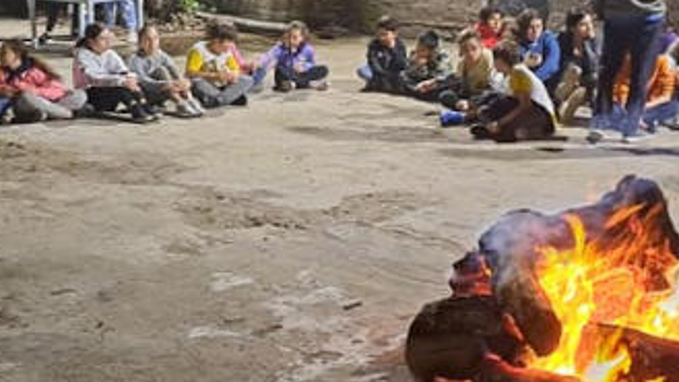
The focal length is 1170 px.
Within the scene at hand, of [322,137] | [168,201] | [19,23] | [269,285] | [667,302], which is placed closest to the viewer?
[667,302]

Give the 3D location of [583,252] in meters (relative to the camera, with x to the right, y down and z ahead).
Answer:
(0.94, 0.24, 4.56)

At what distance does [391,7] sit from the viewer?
1673 cm

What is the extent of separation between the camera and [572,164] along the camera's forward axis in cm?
853

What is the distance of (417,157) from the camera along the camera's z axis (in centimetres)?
876

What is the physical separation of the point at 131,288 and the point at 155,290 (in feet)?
0.43

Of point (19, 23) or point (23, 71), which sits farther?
point (19, 23)

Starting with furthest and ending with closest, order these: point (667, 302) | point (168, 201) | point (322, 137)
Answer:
point (322, 137) → point (168, 201) → point (667, 302)

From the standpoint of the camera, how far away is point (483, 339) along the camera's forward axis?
432 cm

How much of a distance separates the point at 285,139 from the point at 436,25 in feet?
23.4

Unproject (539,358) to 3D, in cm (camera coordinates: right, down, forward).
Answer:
(71, 60, 424)

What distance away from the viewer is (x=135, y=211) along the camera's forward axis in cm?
717

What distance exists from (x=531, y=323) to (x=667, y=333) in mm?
622

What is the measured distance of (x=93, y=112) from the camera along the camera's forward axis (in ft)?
34.3

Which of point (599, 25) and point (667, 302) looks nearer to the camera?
point (667, 302)

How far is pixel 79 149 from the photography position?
9.06 metres

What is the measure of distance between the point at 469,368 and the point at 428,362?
6.4 inches

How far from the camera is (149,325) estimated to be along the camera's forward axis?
5252mm

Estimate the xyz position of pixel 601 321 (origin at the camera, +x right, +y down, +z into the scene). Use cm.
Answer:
(96, 47, 435)

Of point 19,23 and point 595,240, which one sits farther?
point 19,23

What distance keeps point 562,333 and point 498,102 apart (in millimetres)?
5548

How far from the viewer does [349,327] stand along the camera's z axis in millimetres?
5226

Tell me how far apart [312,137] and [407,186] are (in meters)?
1.96
